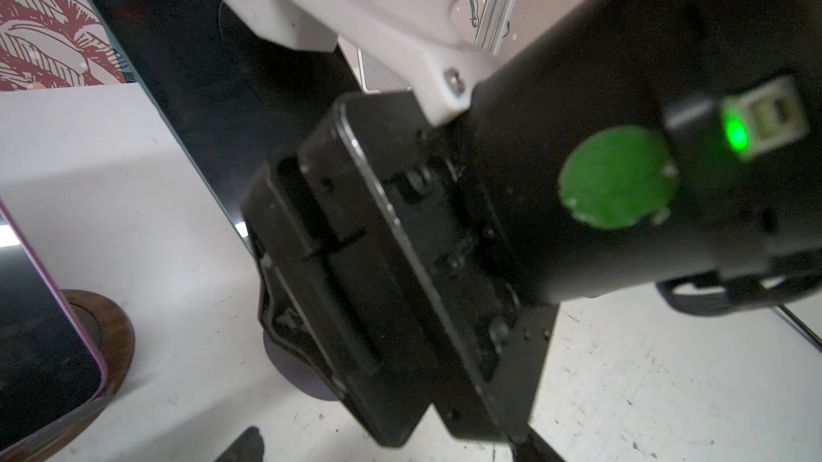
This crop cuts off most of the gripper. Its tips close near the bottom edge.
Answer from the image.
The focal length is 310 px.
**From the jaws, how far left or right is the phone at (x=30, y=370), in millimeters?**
131 left

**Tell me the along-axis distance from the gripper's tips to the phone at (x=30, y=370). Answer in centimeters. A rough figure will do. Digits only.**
2

